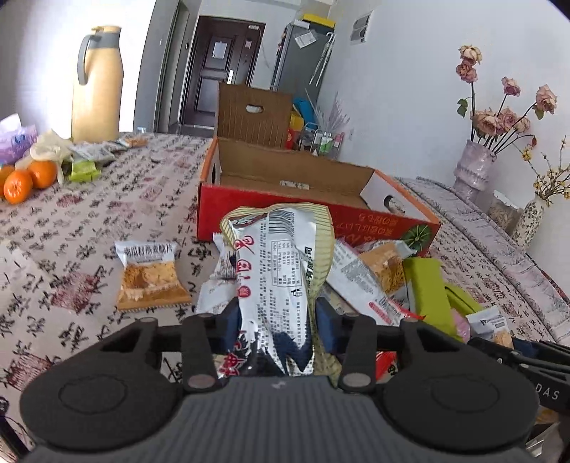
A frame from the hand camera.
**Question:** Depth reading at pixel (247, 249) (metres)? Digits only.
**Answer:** 0.141

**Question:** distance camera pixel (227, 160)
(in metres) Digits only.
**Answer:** 0.456

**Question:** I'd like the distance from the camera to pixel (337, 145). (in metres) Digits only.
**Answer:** 2.100

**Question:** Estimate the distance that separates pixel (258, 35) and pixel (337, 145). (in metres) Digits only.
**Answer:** 3.179

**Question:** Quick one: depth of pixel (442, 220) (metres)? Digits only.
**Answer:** 0.575

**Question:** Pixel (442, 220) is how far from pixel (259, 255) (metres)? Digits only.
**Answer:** 0.603

